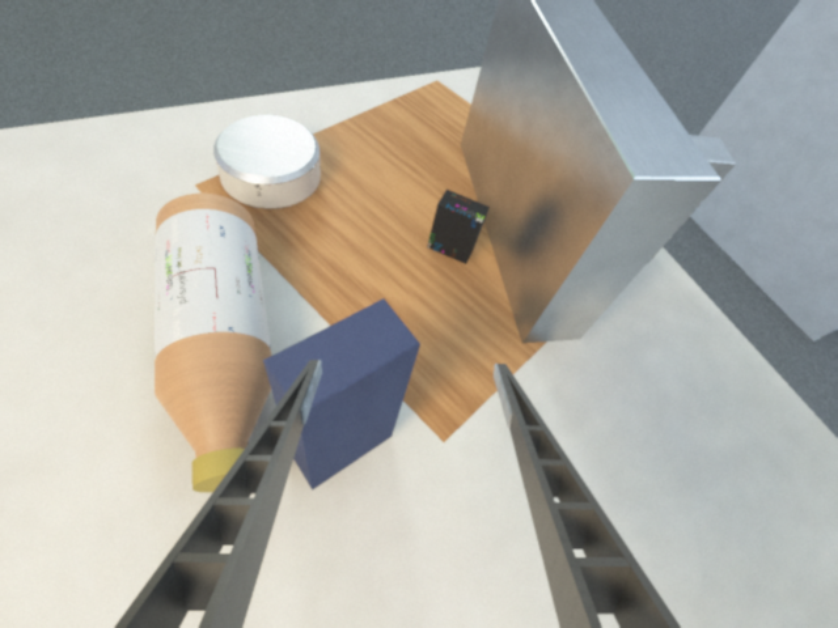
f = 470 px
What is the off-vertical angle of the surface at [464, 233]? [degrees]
0

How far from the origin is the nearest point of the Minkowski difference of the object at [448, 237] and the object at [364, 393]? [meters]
0.15

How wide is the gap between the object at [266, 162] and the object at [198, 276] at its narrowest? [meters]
0.04

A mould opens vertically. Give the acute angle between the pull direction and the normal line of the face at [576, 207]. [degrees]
90

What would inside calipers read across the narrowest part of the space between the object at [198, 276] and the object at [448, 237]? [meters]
0.13

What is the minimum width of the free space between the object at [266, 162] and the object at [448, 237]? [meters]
0.11

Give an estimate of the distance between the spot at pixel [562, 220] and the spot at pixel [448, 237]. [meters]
0.11

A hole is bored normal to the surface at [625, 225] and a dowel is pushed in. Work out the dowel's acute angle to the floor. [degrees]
0

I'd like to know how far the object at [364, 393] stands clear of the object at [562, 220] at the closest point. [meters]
0.12

